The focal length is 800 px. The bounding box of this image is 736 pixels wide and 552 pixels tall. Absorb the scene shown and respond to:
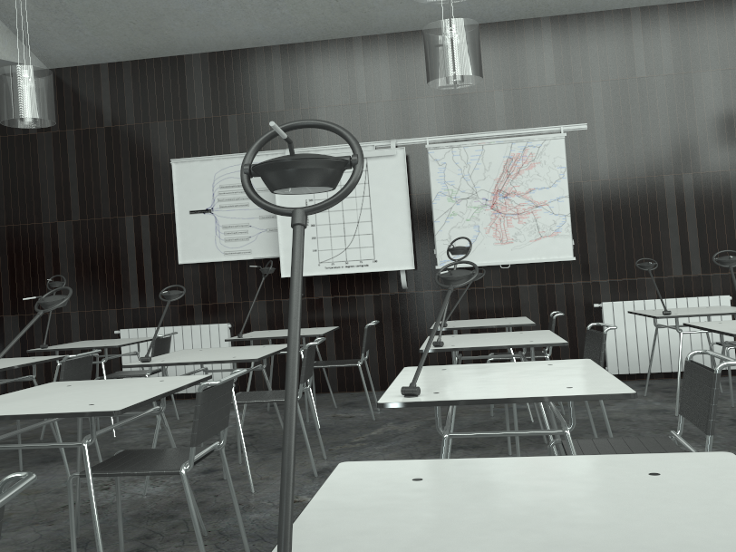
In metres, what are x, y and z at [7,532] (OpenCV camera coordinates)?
(-1.58, 1.12, 3.51)

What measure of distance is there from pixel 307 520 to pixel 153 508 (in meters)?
2.85

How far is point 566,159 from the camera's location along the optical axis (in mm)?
6953

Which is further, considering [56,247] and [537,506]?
[56,247]

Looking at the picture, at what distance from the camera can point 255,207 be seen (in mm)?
7396

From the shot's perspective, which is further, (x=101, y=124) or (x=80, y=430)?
(x=101, y=124)

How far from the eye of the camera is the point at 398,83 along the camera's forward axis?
24.0ft

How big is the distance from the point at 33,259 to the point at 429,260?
381 centimetres

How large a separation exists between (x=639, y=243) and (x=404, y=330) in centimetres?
218

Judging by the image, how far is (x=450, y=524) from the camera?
1112 millimetres

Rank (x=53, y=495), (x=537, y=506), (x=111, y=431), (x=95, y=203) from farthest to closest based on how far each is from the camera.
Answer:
(x=95, y=203), (x=111, y=431), (x=53, y=495), (x=537, y=506)

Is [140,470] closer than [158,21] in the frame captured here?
Yes

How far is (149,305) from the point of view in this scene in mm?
7554

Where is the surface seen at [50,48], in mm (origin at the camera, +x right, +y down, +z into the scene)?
(-2966, -2124, 7408)

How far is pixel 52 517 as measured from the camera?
3.72 metres

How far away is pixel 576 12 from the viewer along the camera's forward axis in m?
7.13

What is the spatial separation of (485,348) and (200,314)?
4.24 meters

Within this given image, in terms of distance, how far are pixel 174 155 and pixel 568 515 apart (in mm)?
6919

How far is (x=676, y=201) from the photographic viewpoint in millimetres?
6978

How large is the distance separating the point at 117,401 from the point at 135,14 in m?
5.28

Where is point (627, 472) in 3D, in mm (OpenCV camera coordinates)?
(425, 322, 1330)

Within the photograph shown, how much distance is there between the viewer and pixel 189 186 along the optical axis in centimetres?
748

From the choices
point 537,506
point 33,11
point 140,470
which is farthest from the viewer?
point 33,11
